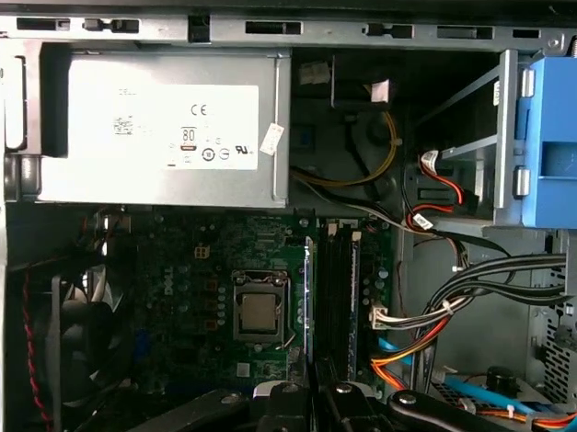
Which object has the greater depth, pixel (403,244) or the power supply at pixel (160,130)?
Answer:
Pixel (403,244).
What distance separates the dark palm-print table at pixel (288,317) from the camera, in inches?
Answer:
Can't see any dark palm-print table.
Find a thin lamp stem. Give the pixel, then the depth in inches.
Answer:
Not in frame.
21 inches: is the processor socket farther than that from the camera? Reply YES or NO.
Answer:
NO.
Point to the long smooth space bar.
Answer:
No long smooth space bar visible.
